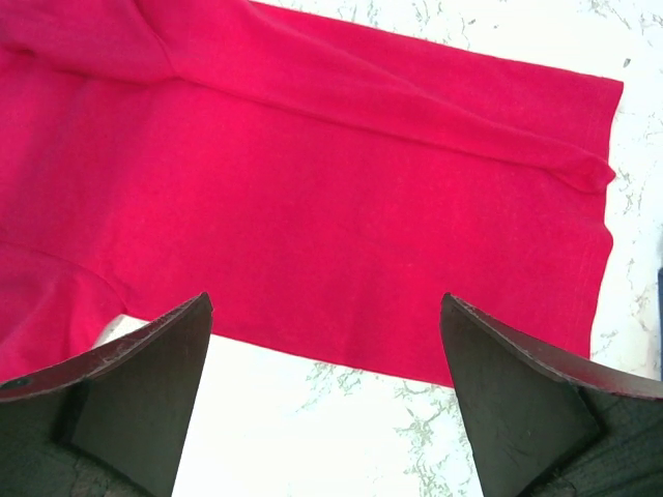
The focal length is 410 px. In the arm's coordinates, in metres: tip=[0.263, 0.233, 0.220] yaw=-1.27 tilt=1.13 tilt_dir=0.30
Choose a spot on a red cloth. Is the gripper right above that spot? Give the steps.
Red cloth: pixel (321, 173)
Spot straight below the gripper: (324, 337)
Offset right in the image ≈ -0.003 m
Offset up in the image ≈ 0.151 m
Image right, in the arm's axes = (cos(yaw), sin(yaw)) = (cos(-1.27), sin(-1.27)) = (0.296, -0.955)
Image up, in the arm's axes = (-sin(yaw), cos(yaw)) = (0.955, 0.296)
Move = offset right · image right + offset up · image up = -0.003 · (0.296, -0.955) + 0.151 · (0.955, 0.296) = (0.143, 0.048) m
Target = tip + move = (0.263, 0.233) + (0.143, 0.048) = (0.406, 0.281) m
Distance to move = √(0.143² + 0.048²) = 0.151 m
Lined up (within 0.02 m)? 0.151 ≥ 0.02, so no
